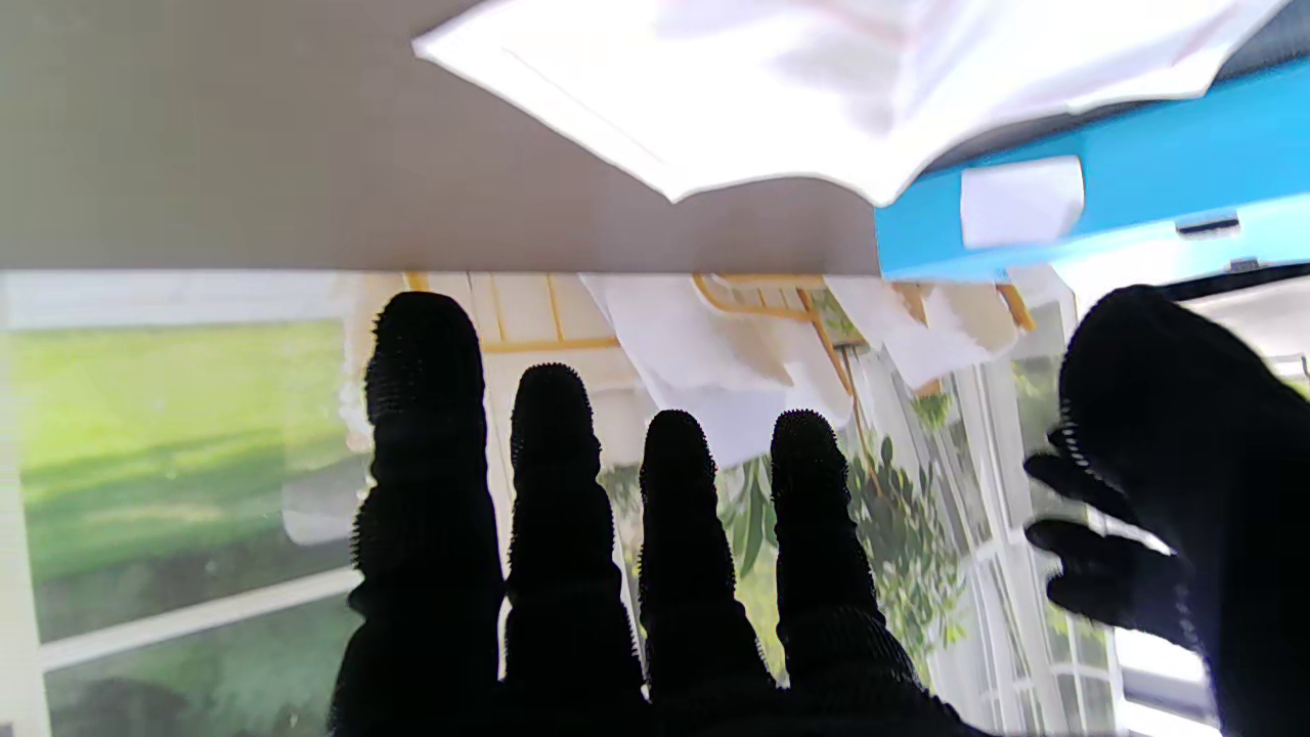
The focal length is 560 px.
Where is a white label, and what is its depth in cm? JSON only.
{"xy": [1022, 200], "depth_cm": 29.9}
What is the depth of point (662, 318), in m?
0.592
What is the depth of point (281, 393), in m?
0.376
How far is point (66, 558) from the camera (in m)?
0.305
